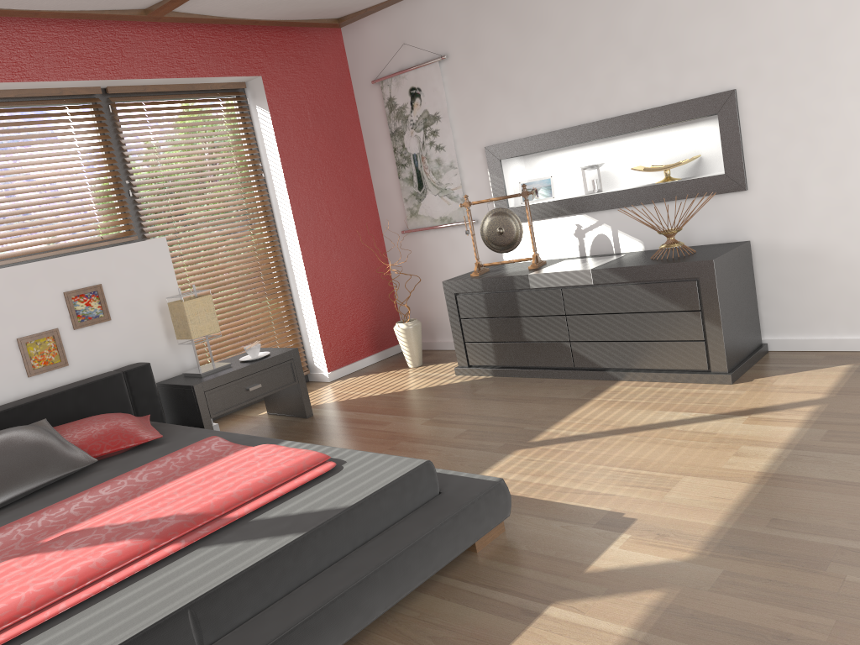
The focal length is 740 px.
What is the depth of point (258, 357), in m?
4.31
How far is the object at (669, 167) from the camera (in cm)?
421.9
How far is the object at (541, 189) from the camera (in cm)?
479.4
